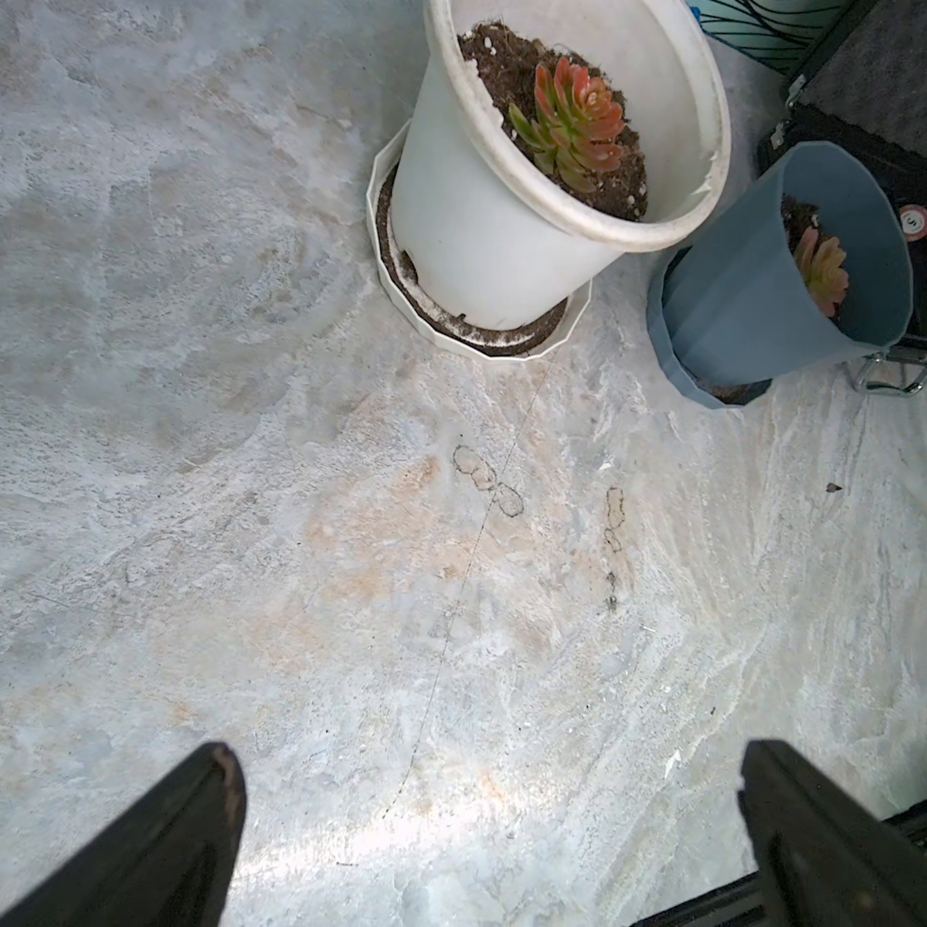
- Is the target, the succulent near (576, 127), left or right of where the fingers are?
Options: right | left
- right
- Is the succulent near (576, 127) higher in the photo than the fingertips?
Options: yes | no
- yes
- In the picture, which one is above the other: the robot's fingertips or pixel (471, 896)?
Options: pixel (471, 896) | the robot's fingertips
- the robot's fingertips
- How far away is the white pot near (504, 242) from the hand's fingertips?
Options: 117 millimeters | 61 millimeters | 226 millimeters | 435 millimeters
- 226 millimeters
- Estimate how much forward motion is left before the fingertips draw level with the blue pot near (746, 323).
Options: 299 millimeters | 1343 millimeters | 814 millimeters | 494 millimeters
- 299 millimeters
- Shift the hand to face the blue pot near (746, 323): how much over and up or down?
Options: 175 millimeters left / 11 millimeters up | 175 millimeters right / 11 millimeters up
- 175 millimeters right / 11 millimeters up
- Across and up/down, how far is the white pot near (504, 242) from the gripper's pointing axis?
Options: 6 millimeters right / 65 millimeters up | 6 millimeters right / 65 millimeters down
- 6 millimeters right / 65 millimeters up
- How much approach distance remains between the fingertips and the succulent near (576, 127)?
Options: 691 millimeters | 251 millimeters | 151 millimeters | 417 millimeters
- 251 millimeters
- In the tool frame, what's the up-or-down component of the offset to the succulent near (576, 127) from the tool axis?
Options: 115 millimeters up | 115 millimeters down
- 115 millimeters up
